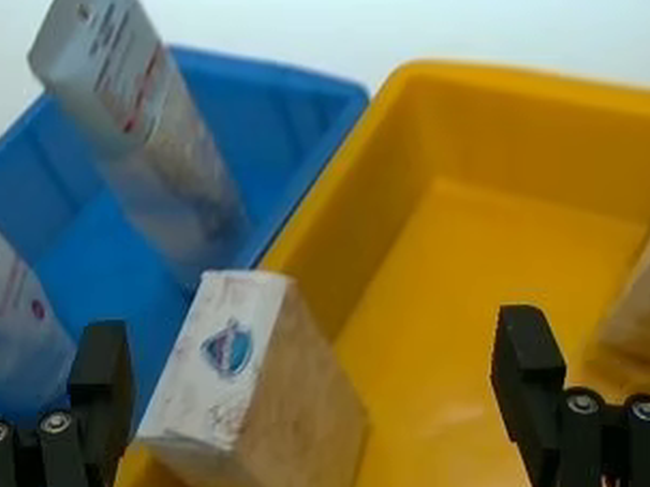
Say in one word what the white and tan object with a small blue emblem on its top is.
Box

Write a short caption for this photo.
Gripper above blue and yellow bins holding packages

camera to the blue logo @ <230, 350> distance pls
about 25.5 cm

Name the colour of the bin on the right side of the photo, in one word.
Yellow

